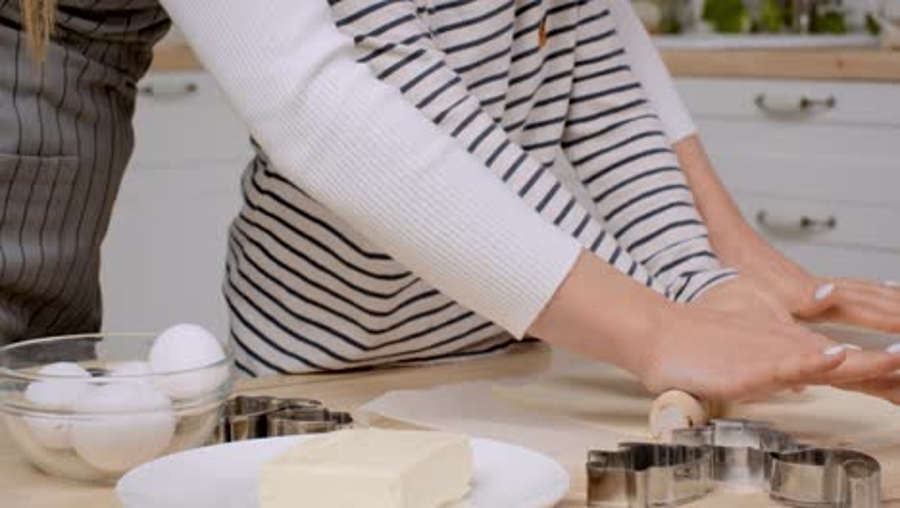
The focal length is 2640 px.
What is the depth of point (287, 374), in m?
1.934
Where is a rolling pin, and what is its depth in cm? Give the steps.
Pixel: (679, 414)
Edges: (650, 420), (720, 405)
Size in the image = sqrt((720 - 650)^2 + (420 - 405)^2) = 72 px
Real size ≈ 4.5 cm
Depth = focal length * real size / size in the image = 2640 * 4.5 / 72 = 165.0 cm
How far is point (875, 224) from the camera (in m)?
3.433
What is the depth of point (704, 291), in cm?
191.3
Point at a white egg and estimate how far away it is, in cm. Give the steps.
Pixel: (122, 426)
Edges: (72, 441), (172, 412)
Size in the image = sqrt((172 - 72)^2 + (441 - 412)^2) = 104 px
Real size ≈ 6.1 cm
Depth = focal length * real size / size in the image = 2640 * 6.1 / 104 = 154.8 cm
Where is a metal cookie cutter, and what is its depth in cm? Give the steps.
Pixel: (275, 418)
Edges: (220, 420), (350, 416)
Size in the image = sqrt((350 - 220)^2 + (420 - 416)^2) = 130 px
Real size ≈ 8.1 cm
Depth = focal length * real size / size in the image = 2640 * 8.1 / 130 = 164.5 cm
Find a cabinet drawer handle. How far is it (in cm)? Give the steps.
Pixel: (793, 104)
Edges: (756, 104), (835, 104)
Size in the image = 835 - 756 = 79 px
Real size ≈ 10.5 cm
Depth = focal length * real size / size in the image = 2640 * 10.5 / 79 = 350.9 cm
